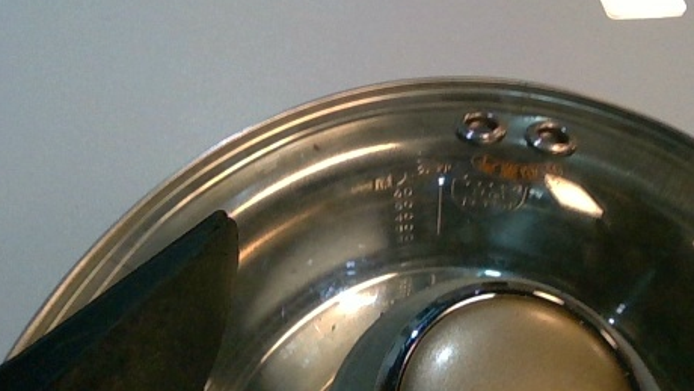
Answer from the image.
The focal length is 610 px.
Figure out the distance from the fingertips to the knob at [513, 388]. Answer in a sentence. Measured at the fingertips, my distance to the knob at [513, 388] is 0.9 inches.
